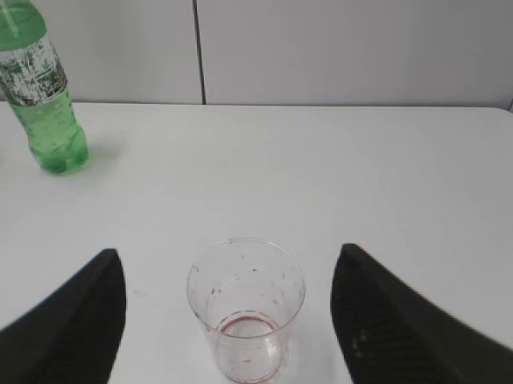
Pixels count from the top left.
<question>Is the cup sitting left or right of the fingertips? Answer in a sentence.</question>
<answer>I'd say right.</answer>
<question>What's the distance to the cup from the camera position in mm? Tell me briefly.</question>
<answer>Close to 353 mm.</answer>
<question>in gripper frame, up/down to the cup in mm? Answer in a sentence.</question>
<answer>Nudge it 158 mm down.</answer>
